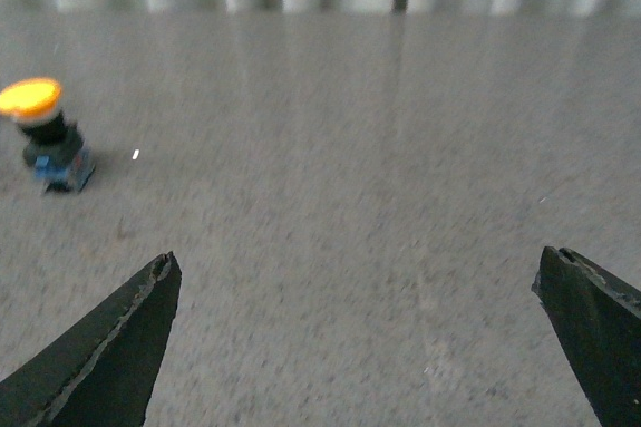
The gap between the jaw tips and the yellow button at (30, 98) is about 26 centimeters.
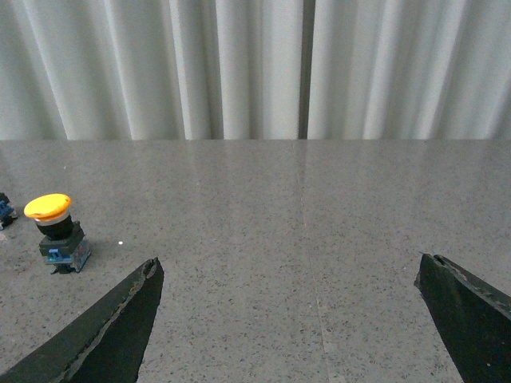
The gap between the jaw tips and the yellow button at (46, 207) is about 27 centimeters.
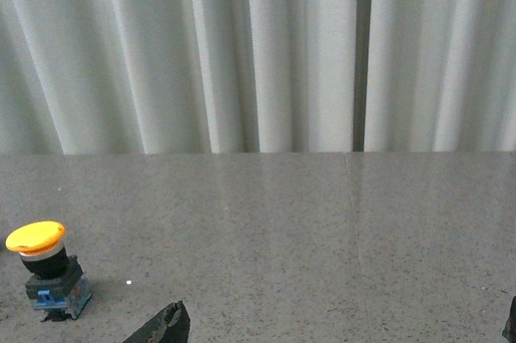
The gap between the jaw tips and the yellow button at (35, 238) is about 28 centimeters.
